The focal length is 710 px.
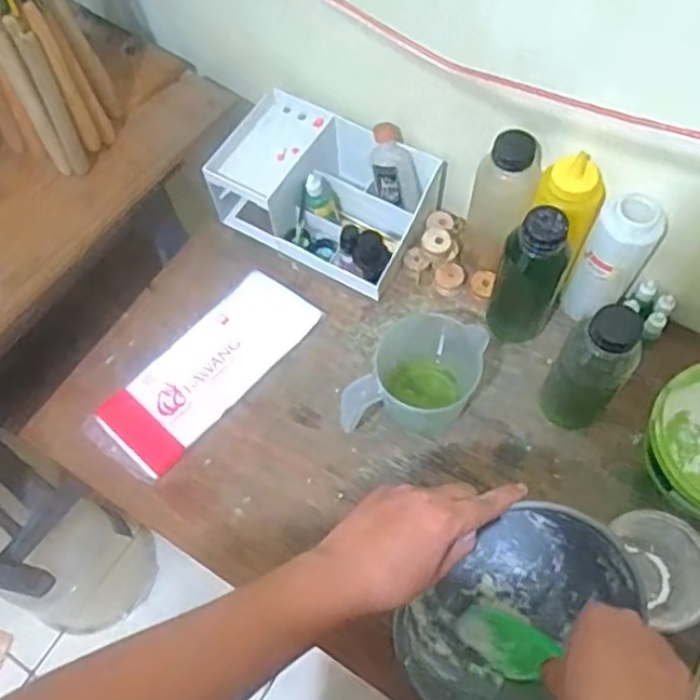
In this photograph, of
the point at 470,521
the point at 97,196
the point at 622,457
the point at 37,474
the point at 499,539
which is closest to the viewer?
the point at 470,521

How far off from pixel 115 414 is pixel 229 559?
0.651ft

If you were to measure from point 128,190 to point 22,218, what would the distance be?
126 millimetres

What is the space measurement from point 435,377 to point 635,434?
21.4 centimetres

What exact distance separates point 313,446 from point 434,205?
0.323m

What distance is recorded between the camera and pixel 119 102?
33.58 inches

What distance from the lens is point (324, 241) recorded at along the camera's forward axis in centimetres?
84.0

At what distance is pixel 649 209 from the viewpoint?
2.132ft

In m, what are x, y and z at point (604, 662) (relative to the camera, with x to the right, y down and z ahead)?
(0.171, 0.210, 0.476)

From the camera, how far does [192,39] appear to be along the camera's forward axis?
0.902m

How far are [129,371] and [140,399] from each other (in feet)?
0.210

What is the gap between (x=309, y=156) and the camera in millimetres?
819

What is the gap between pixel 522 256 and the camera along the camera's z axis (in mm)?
666

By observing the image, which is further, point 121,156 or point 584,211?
point 121,156

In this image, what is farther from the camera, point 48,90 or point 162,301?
point 162,301

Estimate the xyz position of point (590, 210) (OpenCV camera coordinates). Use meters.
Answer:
(0.233, -0.135, 0.687)

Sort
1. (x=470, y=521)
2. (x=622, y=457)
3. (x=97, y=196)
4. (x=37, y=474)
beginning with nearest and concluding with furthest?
(x=470, y=521) < (x=622, y=457) < (x=97, y=196) < (x=37, y=474)

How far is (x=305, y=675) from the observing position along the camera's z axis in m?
1.314

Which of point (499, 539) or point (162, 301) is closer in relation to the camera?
point (499, 539)

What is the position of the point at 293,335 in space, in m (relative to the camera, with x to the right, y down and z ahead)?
(-0.064, -0.016, 0.802)

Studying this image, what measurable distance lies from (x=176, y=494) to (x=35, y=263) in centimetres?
29.4

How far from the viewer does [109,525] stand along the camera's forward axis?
1.361m

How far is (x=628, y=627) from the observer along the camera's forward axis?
0.505 meters
